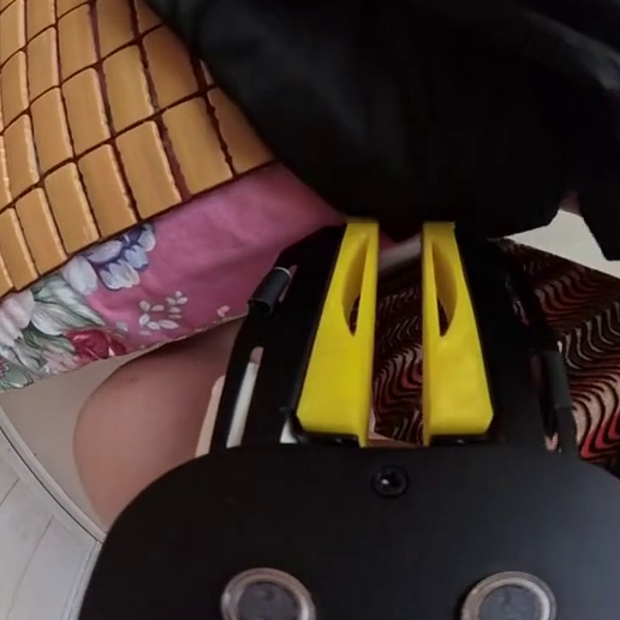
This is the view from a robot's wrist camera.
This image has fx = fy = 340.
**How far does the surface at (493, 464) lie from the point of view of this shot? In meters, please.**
About 0.051 metres from the camera.

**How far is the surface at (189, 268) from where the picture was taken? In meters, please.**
0.194 metres.

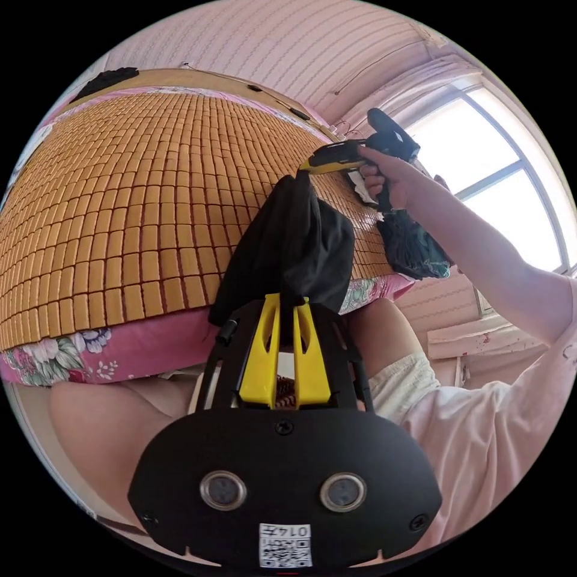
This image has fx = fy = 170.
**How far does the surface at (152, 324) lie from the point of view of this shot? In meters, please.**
About 0.170 metres from the camera.

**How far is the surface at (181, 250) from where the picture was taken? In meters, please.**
0.214 metres.

